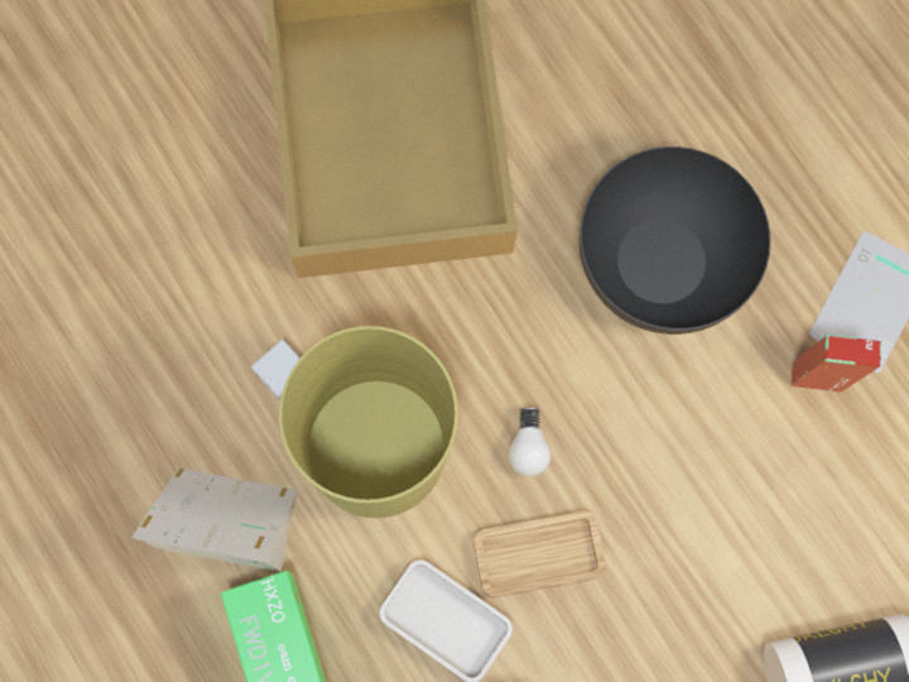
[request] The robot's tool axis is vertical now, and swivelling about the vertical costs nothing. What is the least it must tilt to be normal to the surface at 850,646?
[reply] approximately 35°
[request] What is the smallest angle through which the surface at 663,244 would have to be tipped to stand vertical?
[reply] approximately 90°
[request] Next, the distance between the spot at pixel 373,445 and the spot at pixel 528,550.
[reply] approximately 123 mm
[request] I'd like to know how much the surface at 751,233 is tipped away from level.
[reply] approximately 70°
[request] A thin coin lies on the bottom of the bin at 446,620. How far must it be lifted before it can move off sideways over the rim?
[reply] approximately 14 mm
